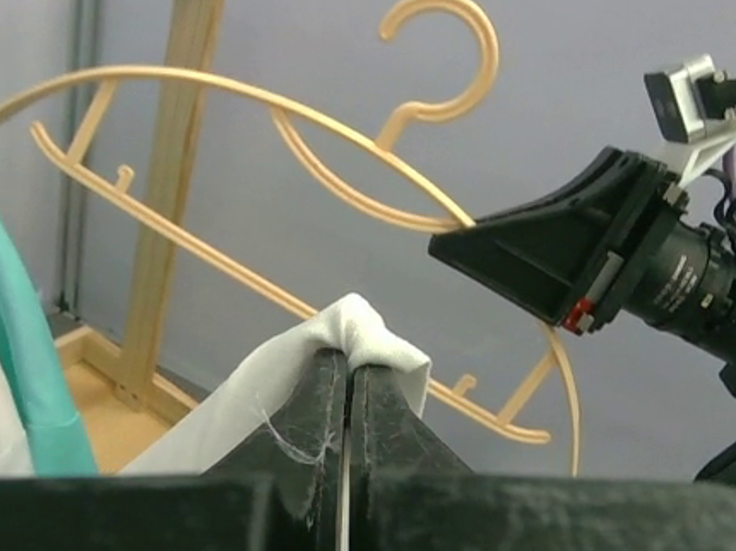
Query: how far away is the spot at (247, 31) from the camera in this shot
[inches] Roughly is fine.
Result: approx. 31in
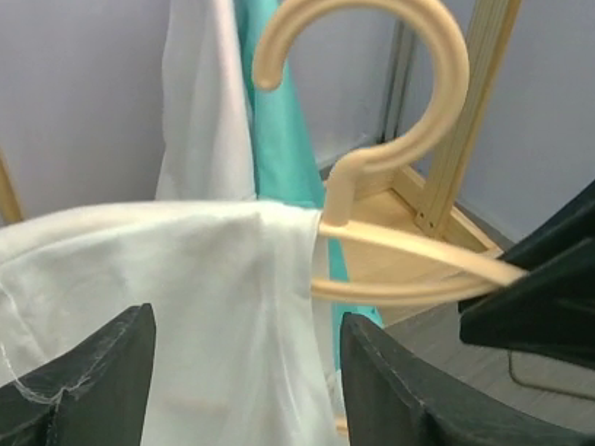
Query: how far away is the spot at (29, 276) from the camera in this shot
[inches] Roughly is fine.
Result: approx. 9in
